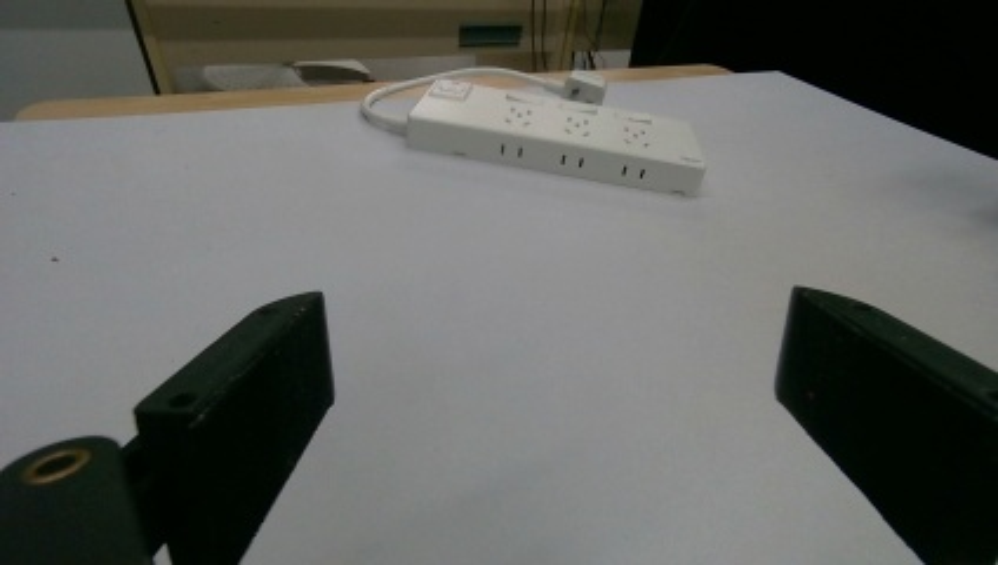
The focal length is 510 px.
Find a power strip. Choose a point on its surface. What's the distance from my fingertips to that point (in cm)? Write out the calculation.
Where the fingertips would meet: at (543, 316), depth ≈ 11.4 cm
Power strip: at (514, 128), depth ≈ 36.5 cm
Forward = object depth - fingertip depth = 36.5 - 11.4 = 25.1 cm
Right of the fingertips ≈ 0.1 cm
Down from the fingertips ≈ -11.8 cm
Straight-line distance = √(forward² + right² + down²) = √(25.1² + 0.1² + (-11.8)²) = 27.7 cm
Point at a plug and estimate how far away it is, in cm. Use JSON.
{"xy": [584, 83], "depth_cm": 43.8}
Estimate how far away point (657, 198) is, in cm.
36.0
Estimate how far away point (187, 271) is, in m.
0.25
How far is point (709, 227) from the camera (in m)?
0.34
